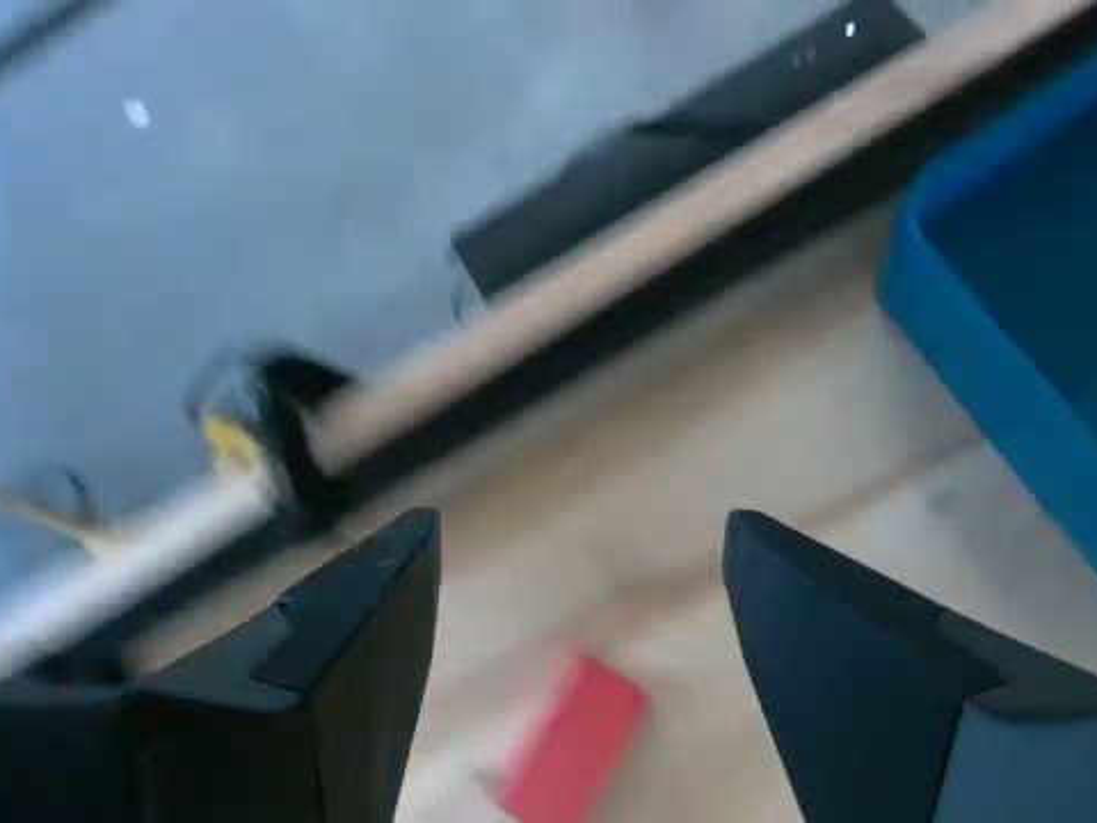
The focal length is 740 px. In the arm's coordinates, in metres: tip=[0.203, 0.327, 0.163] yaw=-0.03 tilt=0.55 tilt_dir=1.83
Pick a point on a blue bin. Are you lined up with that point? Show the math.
Blue bin: at (1068, 277)
Spot straight below the gripper: (636, 550)
Offset right in the picture ≈ 0.159 m
Offset up in the picture ≈ 0.098 m
Picture right, in the arm's axes = (cos(yaw), sin(yaw)) = (cos(-0.03), sin(-0.03)) = (1.000, -0.030)
Picture up, in the arm's axes = (-sin(yaw), cos(yaw)) = (0.030, 1.000)
Move = offset right × picture right + offset up × picture up = 0.159 × (1.000, -0.030) + 0.098 × (0.030, 1.000) = (0.162, 0.093) m
Target = tip + move = (0.203, 0.327) + (0.162, 0.093) = (0.365, 0.420) m
Distance to move = √(0.162² + 0.093²) = 0.187 m
Lined up (within 0.02 m)? 0.187 ≥ 0.02, so no
